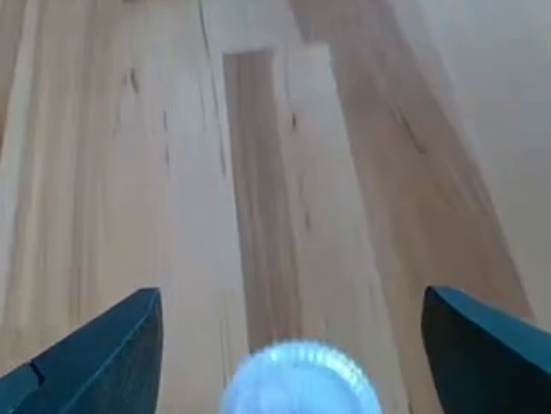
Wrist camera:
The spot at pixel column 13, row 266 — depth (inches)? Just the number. 7.5
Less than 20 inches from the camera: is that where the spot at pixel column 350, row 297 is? yes
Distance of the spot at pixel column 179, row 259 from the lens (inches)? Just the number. 7.5
